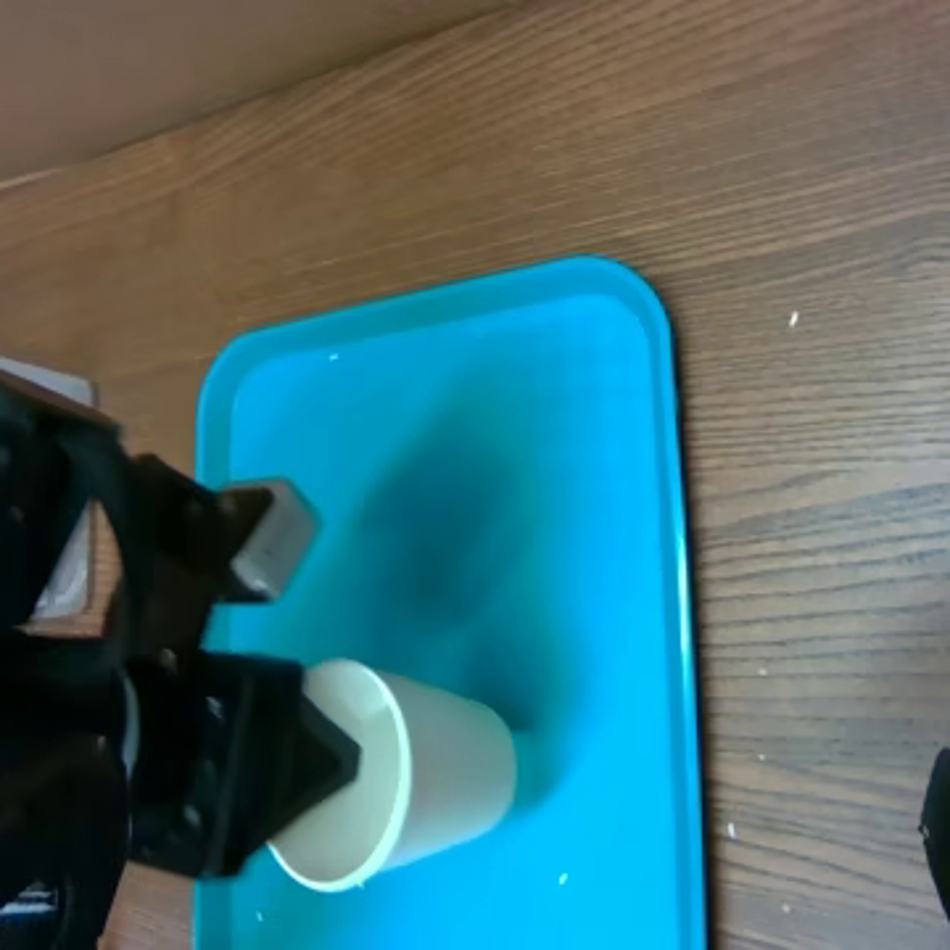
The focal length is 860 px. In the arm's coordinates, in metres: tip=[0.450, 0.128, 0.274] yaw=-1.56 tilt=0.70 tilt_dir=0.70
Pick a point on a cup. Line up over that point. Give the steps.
Cup: pixel (423, 800)
Going straight down, the gripper lands at: (861, 619)
Offset right in the picture ≈ -0.133 m
Offset up in the picture ≈ -0.061 m
Picture right, in the arm's axes = (cos(yaw), sin(yaw)) = (cos(-1.56), sin(-1.56)) = (0.011, -1.000)
Picture up, in the arm's axes = (-sin(yaw), cos(yaw)) = (1.000, 0.011)
Move = offset right × picture right + offset up × picture up = -0.133 × (0.011, -1.000) + (-0.061) × (1.000, 0.011) = (-0.062, 0.132) m
Goal = tip + move = (0.450, 0.128) + (-0.062, 0.132) = (0.388, 0.260) m
Length of the move = √((-0.062)² + 0.132²) = 0.146 m
Lined up before the move (within 0.02 m)? 0.146 ≥ 0.02, so no
